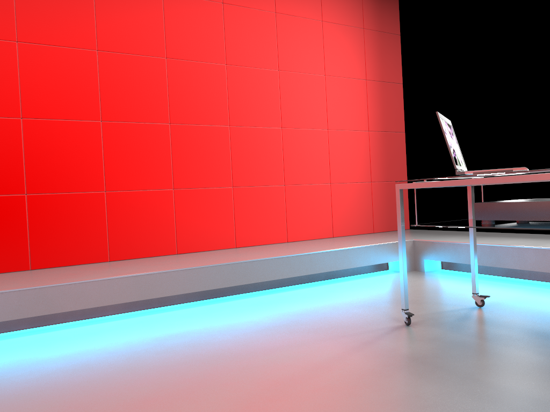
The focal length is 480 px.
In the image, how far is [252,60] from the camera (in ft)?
13.1

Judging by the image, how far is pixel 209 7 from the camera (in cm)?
381

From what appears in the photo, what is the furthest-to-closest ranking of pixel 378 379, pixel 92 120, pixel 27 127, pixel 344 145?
pixel 344 145 > pixel 92 120 > pixel 27 127 > pixel 378 379

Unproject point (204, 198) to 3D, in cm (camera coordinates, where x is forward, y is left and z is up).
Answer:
(377, 55, 6)

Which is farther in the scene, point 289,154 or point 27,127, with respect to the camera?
point 289,154

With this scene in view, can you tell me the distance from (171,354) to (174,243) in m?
1.69

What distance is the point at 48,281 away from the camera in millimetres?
2602

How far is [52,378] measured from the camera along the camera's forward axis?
180 centimetres

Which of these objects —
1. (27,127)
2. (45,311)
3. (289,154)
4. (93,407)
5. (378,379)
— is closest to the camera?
(93,407)

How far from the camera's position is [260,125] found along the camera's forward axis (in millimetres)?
4030

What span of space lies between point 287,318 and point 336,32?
2994mm

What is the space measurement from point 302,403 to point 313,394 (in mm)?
79

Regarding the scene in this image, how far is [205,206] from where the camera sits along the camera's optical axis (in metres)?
3.77

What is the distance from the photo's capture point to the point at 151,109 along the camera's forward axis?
356cm

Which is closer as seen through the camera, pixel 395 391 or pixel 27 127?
pixel 395 391

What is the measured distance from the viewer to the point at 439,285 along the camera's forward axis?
10.5ft

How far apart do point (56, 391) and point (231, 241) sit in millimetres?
2281

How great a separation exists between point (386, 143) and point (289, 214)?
1353 millimetres

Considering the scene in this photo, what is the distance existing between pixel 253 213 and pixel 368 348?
7.13 ft

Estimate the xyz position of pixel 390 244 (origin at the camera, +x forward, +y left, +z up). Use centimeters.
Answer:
(369, -90, -30)

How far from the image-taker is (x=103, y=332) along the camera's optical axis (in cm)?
242

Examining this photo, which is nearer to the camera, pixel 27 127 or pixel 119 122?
pixel 27 127

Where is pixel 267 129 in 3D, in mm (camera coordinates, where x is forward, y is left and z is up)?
(4064, 66, 658)
